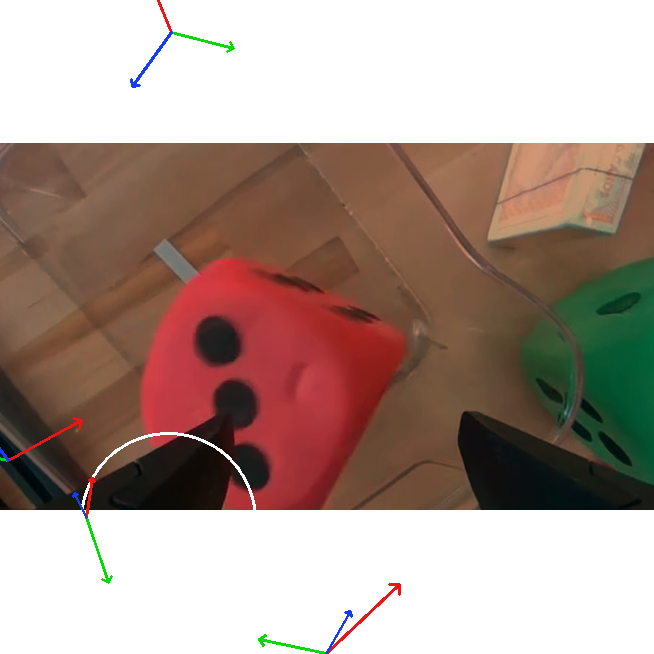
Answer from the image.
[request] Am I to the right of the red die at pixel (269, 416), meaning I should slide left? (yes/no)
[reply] Yes
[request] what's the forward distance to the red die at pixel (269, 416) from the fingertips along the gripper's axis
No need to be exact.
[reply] Approximately 2 centimetres
